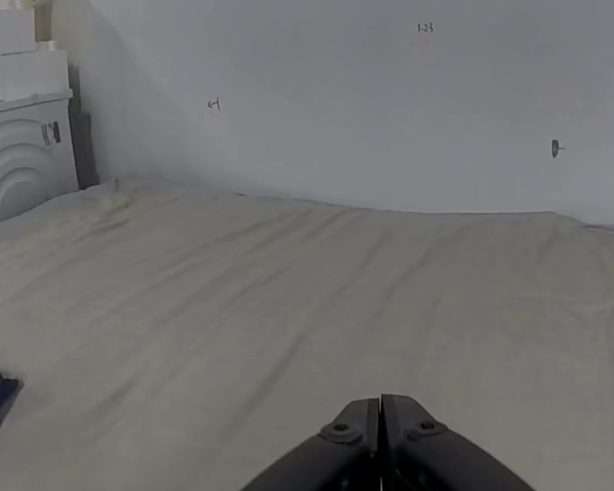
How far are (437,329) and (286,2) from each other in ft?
3.162

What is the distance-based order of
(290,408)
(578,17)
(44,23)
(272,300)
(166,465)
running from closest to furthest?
(166,465)
(290,408)
(272,300)
(578,17)
(44,23)

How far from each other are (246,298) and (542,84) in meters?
0.828

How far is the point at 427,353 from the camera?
0.524 m

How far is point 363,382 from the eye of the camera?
1.595ft

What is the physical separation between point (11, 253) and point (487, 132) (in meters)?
1.188

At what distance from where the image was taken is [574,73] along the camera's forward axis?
834 millimetres

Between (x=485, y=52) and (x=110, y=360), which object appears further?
(x=485, y=52)

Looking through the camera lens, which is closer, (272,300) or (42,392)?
(42,392)

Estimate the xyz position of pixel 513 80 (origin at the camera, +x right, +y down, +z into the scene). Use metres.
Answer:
(0.488, -0.399, 0.905)

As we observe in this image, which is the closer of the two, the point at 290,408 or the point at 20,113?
the point at 290,408

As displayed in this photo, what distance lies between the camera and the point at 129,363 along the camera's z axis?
532 millimetres

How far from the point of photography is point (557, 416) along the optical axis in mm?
387

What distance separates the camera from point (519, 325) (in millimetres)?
548

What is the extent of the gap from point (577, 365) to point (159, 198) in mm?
1139

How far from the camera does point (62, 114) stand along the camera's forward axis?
4.542 feet

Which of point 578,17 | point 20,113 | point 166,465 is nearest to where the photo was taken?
point 166,465

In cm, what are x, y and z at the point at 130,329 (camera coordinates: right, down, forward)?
(-26.1, 12.4, 60.3)

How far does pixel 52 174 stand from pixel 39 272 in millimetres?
773

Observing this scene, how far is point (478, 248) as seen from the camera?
0.806 metres

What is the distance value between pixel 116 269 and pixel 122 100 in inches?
36.09

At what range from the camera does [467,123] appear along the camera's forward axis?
0.992 m

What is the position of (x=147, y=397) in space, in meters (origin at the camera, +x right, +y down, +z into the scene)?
(-0.191, 0.178, 0.476)
